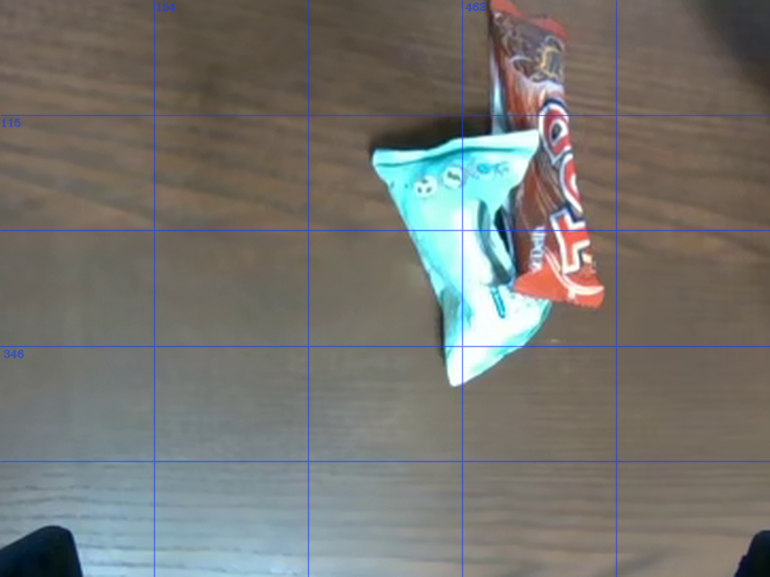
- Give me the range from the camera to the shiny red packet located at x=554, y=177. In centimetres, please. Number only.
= 35.4
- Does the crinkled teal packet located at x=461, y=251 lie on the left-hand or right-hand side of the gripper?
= right
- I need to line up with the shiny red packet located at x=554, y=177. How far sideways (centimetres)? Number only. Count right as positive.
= 7.7
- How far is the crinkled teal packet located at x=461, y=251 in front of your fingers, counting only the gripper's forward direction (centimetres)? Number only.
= 25.2
